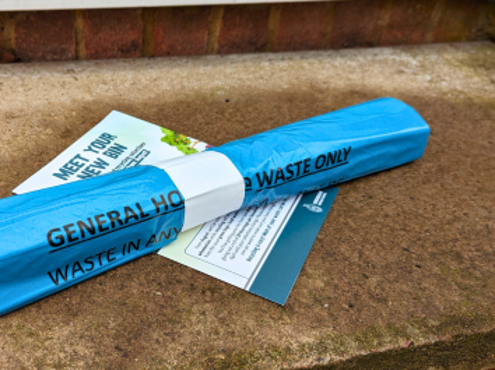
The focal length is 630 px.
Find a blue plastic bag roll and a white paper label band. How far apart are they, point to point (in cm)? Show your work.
Blue plastic bag roll: at (127, 212), depth ≈ 42.0 cm
White paper label band: at (206, 186), depth ≈ 44.8 cm
Offset across the image ≈ 5.7 cm
Depth offset = 44.8 − 42.0 = 2.8 cm
Straight-line distance = √(offset across the image² + depth offset²) = √(5.7² + 2.8²) = 6.4 cm
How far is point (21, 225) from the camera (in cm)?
40.0
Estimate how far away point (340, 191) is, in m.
0.51
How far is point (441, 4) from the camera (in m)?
0.73
